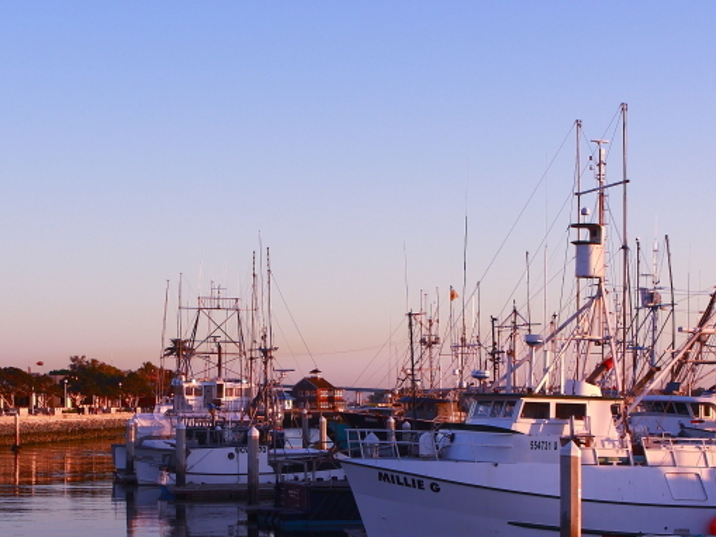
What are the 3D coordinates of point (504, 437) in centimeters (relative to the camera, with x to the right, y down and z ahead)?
(398, 465, 3456)

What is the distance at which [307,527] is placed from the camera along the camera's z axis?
142ft

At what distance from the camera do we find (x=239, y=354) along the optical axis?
70041 millimetres

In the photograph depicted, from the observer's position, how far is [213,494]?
5548 cm

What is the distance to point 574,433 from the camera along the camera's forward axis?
34.9m

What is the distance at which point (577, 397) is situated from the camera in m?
35.7

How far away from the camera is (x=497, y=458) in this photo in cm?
3443

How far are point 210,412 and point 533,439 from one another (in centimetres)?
3256

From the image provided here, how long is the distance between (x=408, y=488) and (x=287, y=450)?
81.9 feet

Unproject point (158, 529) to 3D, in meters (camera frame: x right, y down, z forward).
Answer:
(-7.11, 9.31, 43.83)

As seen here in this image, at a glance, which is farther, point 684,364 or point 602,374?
point 684,364

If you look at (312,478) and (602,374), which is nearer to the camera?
(602,374)

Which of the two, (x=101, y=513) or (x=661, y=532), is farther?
(x=101, y=513)

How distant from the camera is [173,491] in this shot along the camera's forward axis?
54060 mm

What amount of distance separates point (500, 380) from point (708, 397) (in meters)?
12.1

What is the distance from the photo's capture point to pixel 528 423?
34767mm

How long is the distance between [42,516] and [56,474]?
93.4 ft

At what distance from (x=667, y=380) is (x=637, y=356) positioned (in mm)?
5246

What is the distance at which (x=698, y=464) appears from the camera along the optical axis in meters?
35.4

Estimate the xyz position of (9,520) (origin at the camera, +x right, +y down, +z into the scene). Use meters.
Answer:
(-13.00, 9.43, 45.42)

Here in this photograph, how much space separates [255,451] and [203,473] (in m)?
6.28
